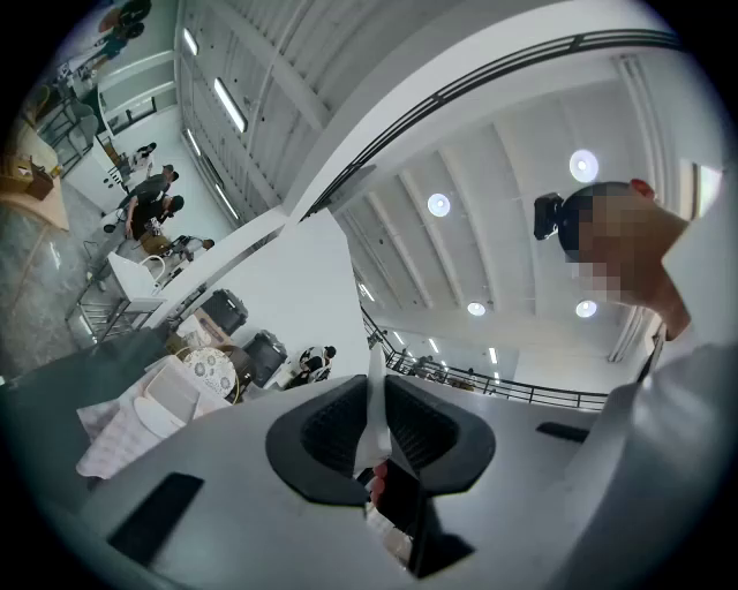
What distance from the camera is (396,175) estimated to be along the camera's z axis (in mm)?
4350

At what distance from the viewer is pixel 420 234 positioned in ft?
17.536

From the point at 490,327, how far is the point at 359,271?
5.907 m

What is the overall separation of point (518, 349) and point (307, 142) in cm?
691.8

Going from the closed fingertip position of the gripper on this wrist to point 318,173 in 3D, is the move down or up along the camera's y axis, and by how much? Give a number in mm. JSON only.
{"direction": "up", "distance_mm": 1110}

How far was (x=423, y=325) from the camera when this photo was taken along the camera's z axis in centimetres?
719.7

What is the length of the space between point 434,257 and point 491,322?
3.119 m

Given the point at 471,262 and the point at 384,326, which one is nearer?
the point at 471,262

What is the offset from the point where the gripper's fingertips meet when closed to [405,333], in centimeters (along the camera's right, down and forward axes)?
(149.0, 179.8, 758.4)

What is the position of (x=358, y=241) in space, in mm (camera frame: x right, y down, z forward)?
(-581, -2125, 7026)

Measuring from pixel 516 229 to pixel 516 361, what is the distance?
15.307ft

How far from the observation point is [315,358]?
8.682ft

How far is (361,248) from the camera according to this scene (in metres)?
7.186

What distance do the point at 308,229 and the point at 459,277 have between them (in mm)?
4826

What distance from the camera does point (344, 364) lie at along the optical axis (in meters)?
3.682

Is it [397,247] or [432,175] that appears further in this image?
[397,247]

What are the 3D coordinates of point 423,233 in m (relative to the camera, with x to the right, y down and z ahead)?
(1.625, -1.877, 5.227)

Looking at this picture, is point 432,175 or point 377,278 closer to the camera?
point 432,175

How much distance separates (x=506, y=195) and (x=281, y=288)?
5071 millimetres

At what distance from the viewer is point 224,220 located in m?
3.800

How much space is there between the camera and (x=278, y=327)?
2.802 meters

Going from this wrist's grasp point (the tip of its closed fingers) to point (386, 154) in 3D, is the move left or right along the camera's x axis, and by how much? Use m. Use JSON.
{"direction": "right", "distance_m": 0.299}

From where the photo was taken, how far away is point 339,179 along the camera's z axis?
2456 millimetres

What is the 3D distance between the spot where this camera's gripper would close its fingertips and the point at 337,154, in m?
1.602

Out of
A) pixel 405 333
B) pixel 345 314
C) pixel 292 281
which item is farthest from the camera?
pixel 405 333

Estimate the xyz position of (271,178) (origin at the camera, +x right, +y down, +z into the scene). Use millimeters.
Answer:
(-1552, -1776, 2193)

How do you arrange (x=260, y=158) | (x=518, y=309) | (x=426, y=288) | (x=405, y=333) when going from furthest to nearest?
1. (x=405, y=333)
2. (x=426, y=288)
3. (x=518, y=309)
4. (x=260, y=158)
